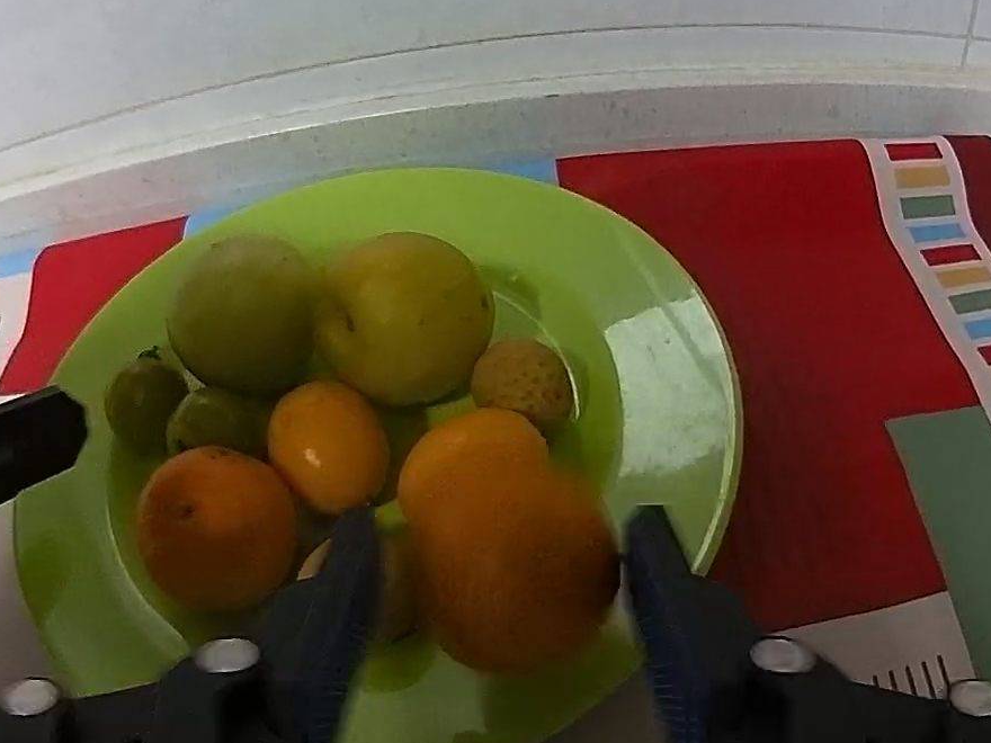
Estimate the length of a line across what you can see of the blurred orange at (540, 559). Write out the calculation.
Real span ~ 3.1 cm
Edge pixels: (419, 577), (616, 549)
Span in pixels = sqrt((616 - 419)**2 + (577 - 549)**2) = 199 px
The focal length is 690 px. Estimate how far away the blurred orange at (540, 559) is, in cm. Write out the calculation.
Distance from the camera = focal length * real span / span in pixels = 690 * 3.1 / 199 = 10.7 cm
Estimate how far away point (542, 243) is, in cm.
23.0
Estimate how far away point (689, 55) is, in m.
0.254
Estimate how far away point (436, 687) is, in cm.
13.6
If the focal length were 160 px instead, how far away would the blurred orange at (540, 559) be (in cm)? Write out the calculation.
Distance from the camera = focal length * real span / span in pixels = 160 * 3.1 / 199 = 2.5 cm
